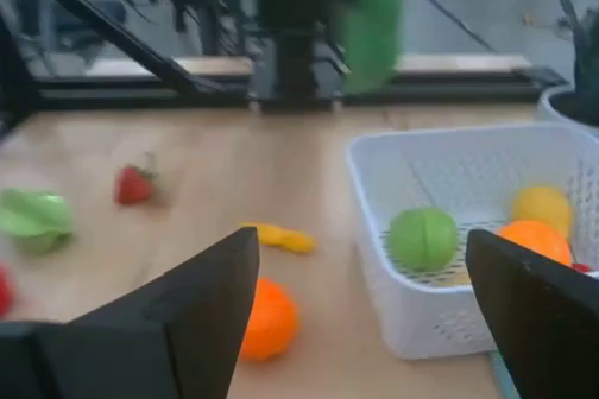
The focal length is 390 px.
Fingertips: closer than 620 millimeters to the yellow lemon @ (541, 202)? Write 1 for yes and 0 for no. 1
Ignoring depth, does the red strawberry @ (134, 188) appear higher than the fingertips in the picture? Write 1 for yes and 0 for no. 1
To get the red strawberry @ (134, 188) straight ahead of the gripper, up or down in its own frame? down
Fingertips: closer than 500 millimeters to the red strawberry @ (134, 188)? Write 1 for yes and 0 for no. 1
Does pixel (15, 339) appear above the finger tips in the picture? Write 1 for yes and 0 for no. 0
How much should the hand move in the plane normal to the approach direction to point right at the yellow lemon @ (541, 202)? right: 166 millimeters; down: 64 millimeters
